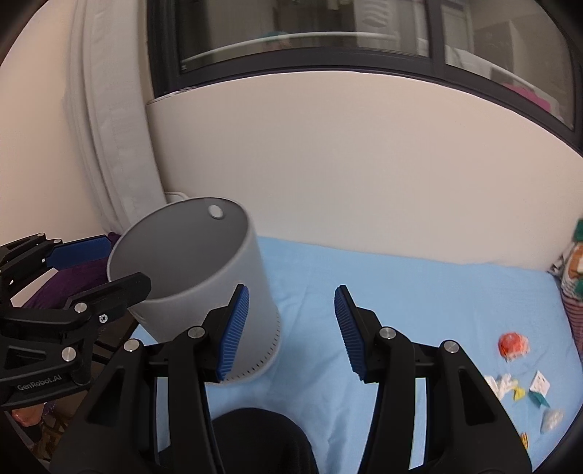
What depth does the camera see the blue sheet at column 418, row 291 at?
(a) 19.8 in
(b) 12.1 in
a
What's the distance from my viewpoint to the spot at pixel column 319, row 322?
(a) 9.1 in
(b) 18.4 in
b
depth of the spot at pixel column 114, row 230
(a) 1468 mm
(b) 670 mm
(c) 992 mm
b
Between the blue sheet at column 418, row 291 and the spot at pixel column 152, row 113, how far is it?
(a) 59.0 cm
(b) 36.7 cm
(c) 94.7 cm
c
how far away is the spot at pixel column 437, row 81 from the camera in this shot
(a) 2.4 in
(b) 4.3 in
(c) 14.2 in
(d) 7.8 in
c
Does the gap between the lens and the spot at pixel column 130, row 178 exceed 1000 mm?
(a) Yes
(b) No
b
